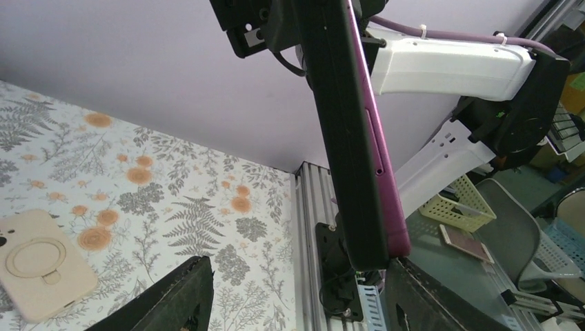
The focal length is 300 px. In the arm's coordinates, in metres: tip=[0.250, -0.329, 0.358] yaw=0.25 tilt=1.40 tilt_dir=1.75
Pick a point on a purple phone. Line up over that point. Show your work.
Purple phone: pixel (394, 222)
Where the gripper would land: below the picture
Gap right in the picture ≈ 0.020 m
Gap up in the picture ≈ 0.006 m
Picture right, in the arm's axes = (cos(yaw), sin(yaw)) = (cos(0.25), sin(0.25)) = (0.969, 0.247)
Picture up, in the arm's axes = (-sin(yaw), cos(yaw)) = (-0.247, 0.969)
Move = gap right × picture right + gap up × picture up = 0.020 × (0.969, 0.247) + 0.006 × (-0.247, 0.969) = (0.018, 0.011) m
Target = tip + move = (0.250, -0.329) + (0.018, 0.011) = (0.268, -0.318) m
Length of the move = √(0.018² + 0.011²) = 0.021 m
Lined up before moving (within 0.02 m)? 0.021 ≥ 0.02, so no
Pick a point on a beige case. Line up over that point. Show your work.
Beige case: pixel (47, 276)
Where the gripper would land: below the picture
Gap right in the picture ≈ -0.188 m
Gap up in the picture ≈ 0.151 m
Picture right, in the arm's axes = (cos(yaw), sin(yaw)) = (cos(0.25), sin(0.25)) = (0.969, 0.247)
Picture up, in the arm's axes = (-sin(yaw), cos(yaw)) = (-0.247, 0.969)
Move = gap right × picture right + gap up × picture up = -0.188 × (0.969, 0.247) + 0.151 × (-0.247, 0.969) = (-0.219, 0.100) m
Target = tip + move = (0.250, -0.329) + (-0.219, 0.100) = (0.031, -0.229) m
Length of the move = √((-0.219)² + 0.100²) = 0.241 m
Lined up before moving (within 0.02 m)? 0.241 ≥ 0.02, so no
